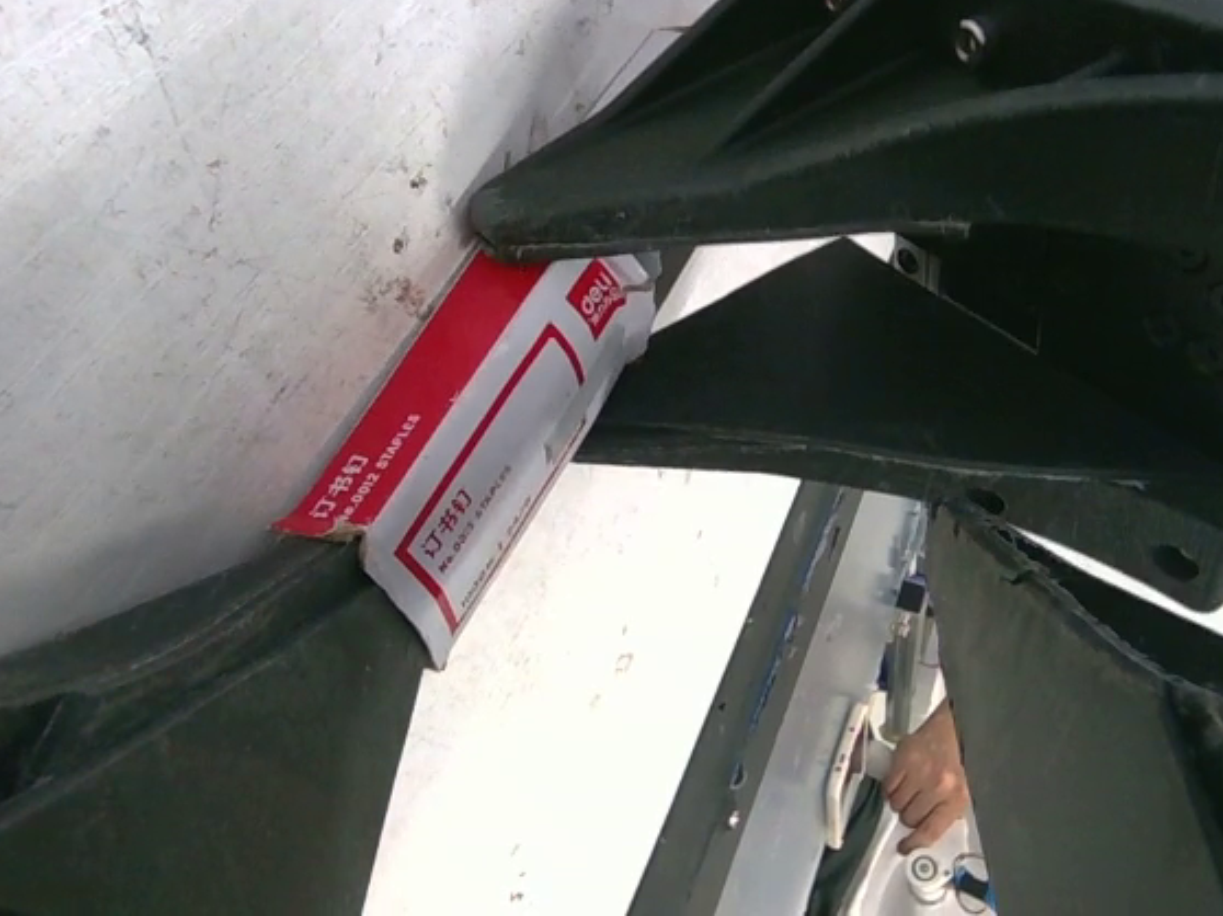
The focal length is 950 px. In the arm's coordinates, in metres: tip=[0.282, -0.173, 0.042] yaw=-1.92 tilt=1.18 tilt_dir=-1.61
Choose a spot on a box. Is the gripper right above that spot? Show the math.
Box: at (461, 443)
Going straight down, the gripper lands at: (461, 446)
Gap right in the picture ≈ -0.017 m
Gap up in the picture ≈ 0.017 m
Picture right, in the arm's axes = (cos(yaw), sin(yaw)) = (cos(-1.92), sin(-1.92)) = (-0.342, -0.940)
Picture up, in the arm's axes = (-sin(yaw), cos(yaw)) = (0.940, -0.342)
Move = gap right · picture right + gap up · picture up = -0.017 · (-0.342, -0.940) + 0.017 · (0.940, -0.342) = (0.022, 0.010) m
Goal = tip + move = (0.282, -0.173) + (0.022, 0.010) = (0.304, -0.163) m
Length of the move = √(0.022² + 0.010²) = 0.024 m
Lined up (within 0.02 m)? 0.024 ≥ 0.02, so no
